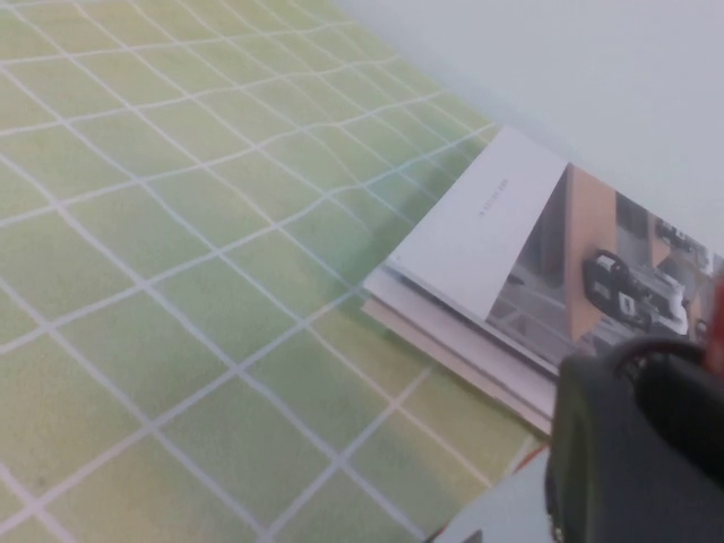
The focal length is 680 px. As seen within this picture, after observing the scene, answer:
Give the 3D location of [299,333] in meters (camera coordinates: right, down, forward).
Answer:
(-0.021, 0.021, 0.267)

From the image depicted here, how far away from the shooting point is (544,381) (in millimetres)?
275

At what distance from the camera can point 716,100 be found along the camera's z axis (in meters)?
0.448

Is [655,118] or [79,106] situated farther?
[655,118]

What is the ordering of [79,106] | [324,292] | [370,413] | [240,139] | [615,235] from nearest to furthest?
[370,413]
[324,292]
[79,106]
[240,139]
[615,235]

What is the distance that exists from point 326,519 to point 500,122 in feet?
1.312

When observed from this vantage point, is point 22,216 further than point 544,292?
No

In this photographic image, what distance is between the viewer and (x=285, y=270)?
0.957ft

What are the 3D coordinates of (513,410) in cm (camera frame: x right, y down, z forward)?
(6.4, 5.2, 27.3)

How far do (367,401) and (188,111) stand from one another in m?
0.188

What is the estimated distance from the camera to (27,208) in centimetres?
25.6

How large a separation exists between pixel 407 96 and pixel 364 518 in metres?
0.349

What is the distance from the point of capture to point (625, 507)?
69 mm

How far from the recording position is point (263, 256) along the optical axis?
29.3cm

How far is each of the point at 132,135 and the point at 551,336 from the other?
0.208m

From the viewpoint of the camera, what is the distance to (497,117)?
538 millimetres

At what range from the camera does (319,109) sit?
41.9cm

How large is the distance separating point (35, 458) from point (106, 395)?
0.029 meters

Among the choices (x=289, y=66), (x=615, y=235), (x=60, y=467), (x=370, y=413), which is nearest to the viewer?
(x=60, y=467)

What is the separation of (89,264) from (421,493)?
0.143 meters

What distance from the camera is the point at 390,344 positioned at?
0.284 metres

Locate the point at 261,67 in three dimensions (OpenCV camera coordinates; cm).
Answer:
(-5.7, -13.2, 42.8)

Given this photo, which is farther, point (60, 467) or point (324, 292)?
point (324, 292)
